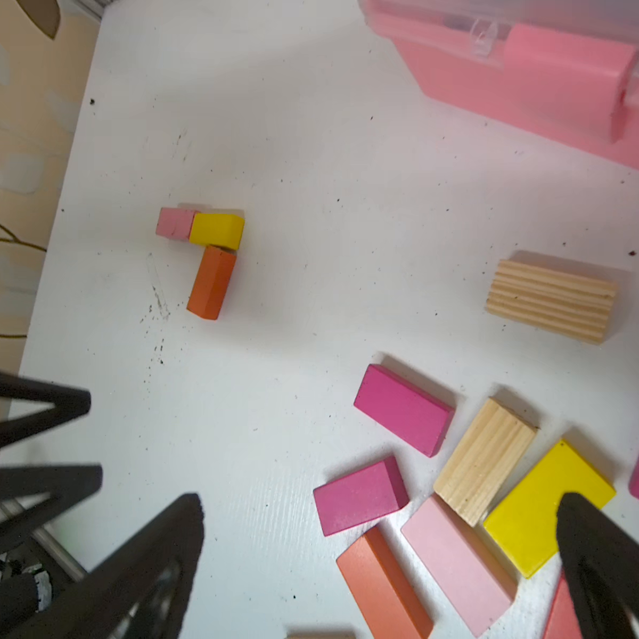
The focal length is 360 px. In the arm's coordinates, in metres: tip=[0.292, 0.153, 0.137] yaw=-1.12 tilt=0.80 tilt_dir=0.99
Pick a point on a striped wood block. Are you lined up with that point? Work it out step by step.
Striped wood block: pixel (484, 461)
Going straight down, the gripper lands at: (474, 456)
Gap right in the picture ≈ 0.005 m
Gap up in the picture ≈ -0.003 m
Picture right, in the arm's axes = (cos(yaw), sin(yaw)) = (cos(-1.12), sin(-1.12)) = (0.436, -0.900)
Picture up, in the arm's axes = (-sin(yaw), cos(yaw)) = (0.900, 0.436)
Move = gap right × picture right + gap up × picture up = 0.005 × (0.436, -0.900) + (-0.003) × (0.900, 0.436) = (-0.001, -0.006) m
Goal = tip + move = (0.292, 0.153) + (-0.001, -0.006) = (0.291, 0.147) m
Length of the move = √((-0.001)² + (-0.006)²) = 0.006 m
Lined up (within 0.02 m)? 0.006 < 0.02, so yes
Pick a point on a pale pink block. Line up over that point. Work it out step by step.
Pale pink block: pixel (457, 559)
Going straight down, the gripper lands at: (474, 456)
Gap right in the picture ≈ -0.012 m
Gap up in the picture ≈ -0.051 m
Picture right, in the arm's axes = (cos(yaw), sin(yaw)) = (cos(-1.12), sin(-1.12)) = (0.436, -0.900)
Picture up, in the arm's axes = (-sin(yaw), cos(yaw)) = (0.900, 0.436)
Move = gap right × picture right + gap up × picture up = -0.012 × (0.436, -0.900) + (-0.051) × (0.900, 0.436) = (-0.051, -0.011) m
Goal = tip + move = (0.292, 0.153) + (-0.051, -0.011) = (0.241, 0.142) m
Length of the move = √((-0.051)² + (-0.011)²) = 0.052 m
Lined up before moving (within 0.02 m)? 0.052 ≥ 0.02, so no
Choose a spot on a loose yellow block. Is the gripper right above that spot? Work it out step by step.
Loose yellow block: pixel (532, 508)
Going straight down, the gripper lands at: (474, 456)
Gap right in the picture ≈ 0.027 m
Gap up in the picture ≈ -0.022 m
Picture right, in the arm's axes = (cos(yaw), sin(yaw)) = (cos(-1.12), sin(-1.12)) = (0.436, -0.900)
Picture up, in the arm's axes = (-sin(yaw), cos(yaw)) = (0.900, 0.436)
Move = gap right × picture right + gap up × picture up = 0.027 × (0.436, -0.900) + (-0.022) × (0.900, 0.436) = (-0.008, -0.034) m
Goal = tip + move = (0.292, 0.153) + (-0.008, -0.034) = (0.284, 0.119) m
Length of the move = √((-0.008)² + (-0.034)²) = 0.035 m
Lined up (within 0.02 m)? 0.035 ≥ 0.02, so no
